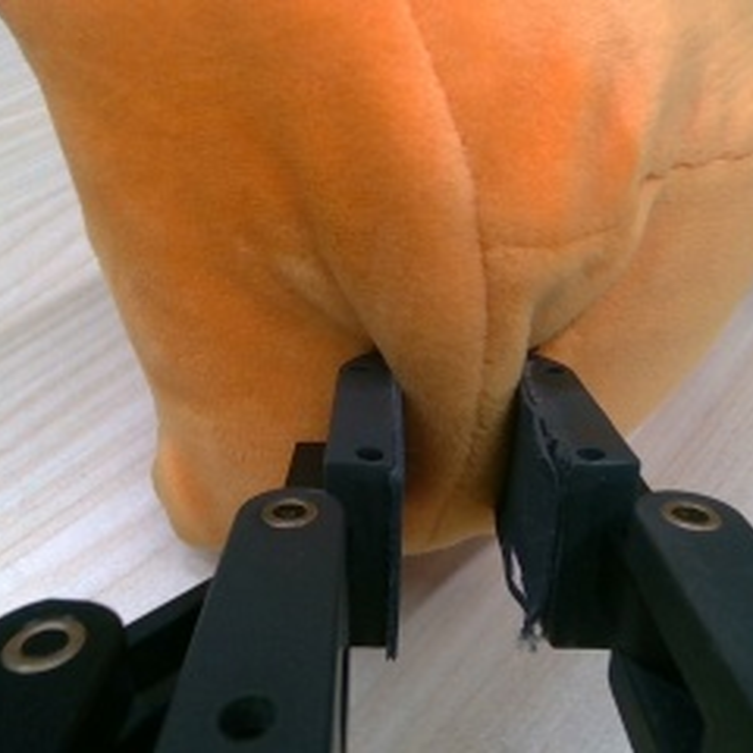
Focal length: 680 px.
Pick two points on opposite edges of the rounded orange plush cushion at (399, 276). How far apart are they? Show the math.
Physical size ≈ 10.5 cm
Edge pixels: (108, 276), (751, 276)
Size in pixels = 751 − 108 = 643 px
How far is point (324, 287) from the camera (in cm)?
8.9
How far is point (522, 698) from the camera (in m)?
0.12
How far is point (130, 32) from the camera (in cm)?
8.7
